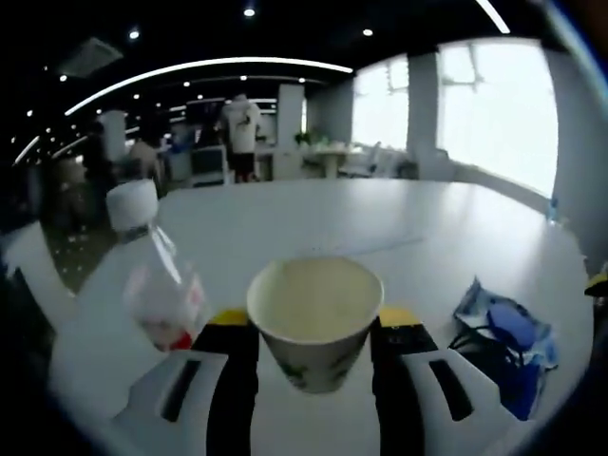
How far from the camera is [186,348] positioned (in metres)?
0.092

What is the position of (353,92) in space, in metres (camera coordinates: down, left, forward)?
(-2.940, -0.940, 3.790)

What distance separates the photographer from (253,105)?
200.6cm

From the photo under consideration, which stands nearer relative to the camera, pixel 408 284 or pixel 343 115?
pixel 408 284

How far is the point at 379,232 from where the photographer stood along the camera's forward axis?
0.434 m

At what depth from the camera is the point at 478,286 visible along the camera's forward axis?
8.51 inches

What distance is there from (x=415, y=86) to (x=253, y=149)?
2568 millimetres

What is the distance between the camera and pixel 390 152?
2124mm

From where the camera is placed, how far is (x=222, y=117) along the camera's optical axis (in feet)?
6.439

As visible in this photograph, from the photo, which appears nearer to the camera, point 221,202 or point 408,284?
point 408,284

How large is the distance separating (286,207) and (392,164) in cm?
197.1

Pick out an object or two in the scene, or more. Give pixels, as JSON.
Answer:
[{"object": "clear plastic bottle", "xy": [158, 280]}, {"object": "paper cup", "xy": [313, 318]}]

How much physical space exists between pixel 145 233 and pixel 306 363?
10.4cm

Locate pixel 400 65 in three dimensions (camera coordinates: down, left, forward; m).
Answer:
(-2.713, -1.515, 2.414)

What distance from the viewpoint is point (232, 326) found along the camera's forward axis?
8.4 centimetres

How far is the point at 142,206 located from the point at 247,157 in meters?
2.394

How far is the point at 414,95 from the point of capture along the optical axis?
7.622ft

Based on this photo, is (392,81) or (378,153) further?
(392,81)
